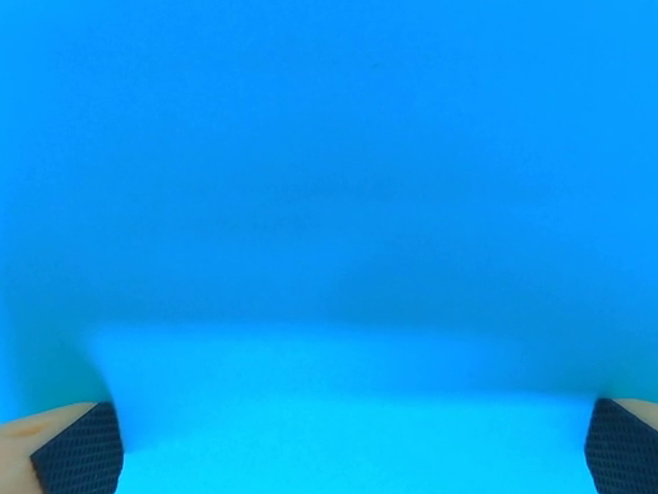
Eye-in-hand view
Calculate the distance from the spot at (70, 170) to the spot at (583, 7). I need it in cm. Just the number.
Answer: 7.7
Calculate the distance from the spot at (534, 484) to the spot at (409, 257). I need it in cm. Just the number.
Answer: 5.6
Calculate the distance from the spot at (117, 7) to the spot at (573, 165). I need it in cm. Just the number.
Answer: 6.8
Who's closer to the camera, the spot at (70, 170) or the spot at (534, 484)?
Answer: spot at (70, 170)
quick q: the spot at (573, 165) under 10 cm from the cam? Yes or no?
Answer: yes
Find the difference in distance from the camera, the spot at (111, 350) versus the spot at (583, 7). I need it in cm. Just the number.
Answer: 2.4
What distance separates the spot at (409, 257) from the camera (cm)? Just the number.
Answer: 7.9
Report the depth value at the spot at (117, 7). I need it in cm. Just the number.
Answer: 6.7
